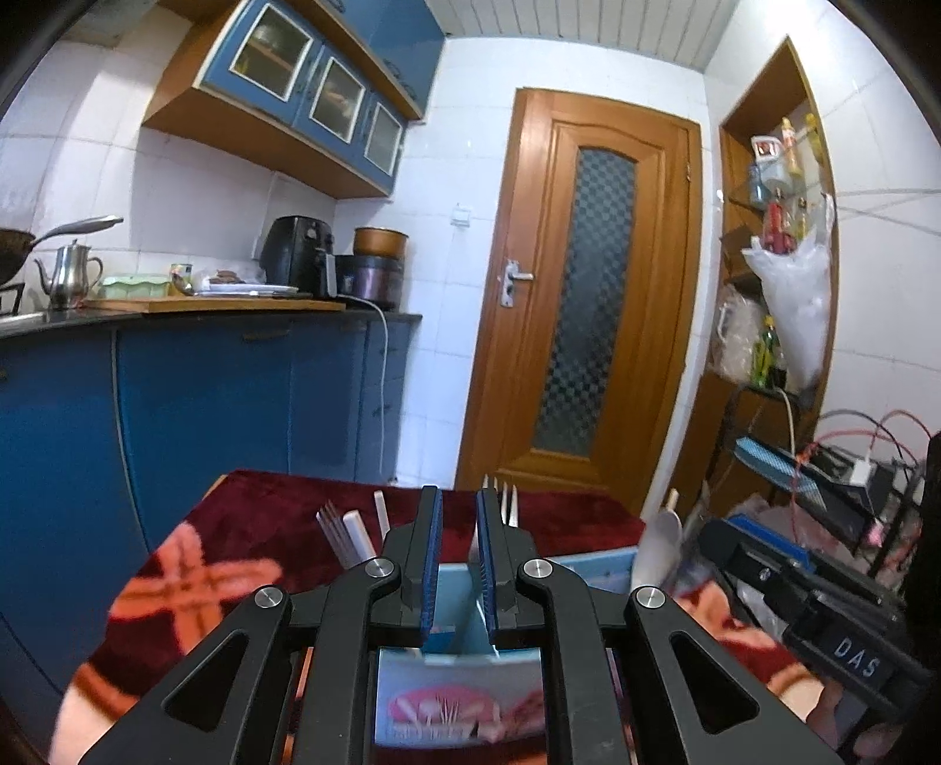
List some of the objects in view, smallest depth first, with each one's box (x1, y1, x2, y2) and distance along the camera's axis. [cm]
- metal fork: [316, 501, 359, 569], 14.6 cm
- wooden cutting board: [84, 296, 345, 314], 42.0 cm
- wooden door: [118, 314, 292, 550], 56.8 cm
- white plastic bag: [712, 284, 765, 382], 95.2 cm
- black air fryer: [260, 216, 333, 298], 96.8 cm
- wooden door: [288, 317, 368, 481], 96.8 cm
- brown cooking pot: [353, 227, 408, 258], 128.0 cm
- wooden door: [457, 90, 701, 513], 133.6 cm

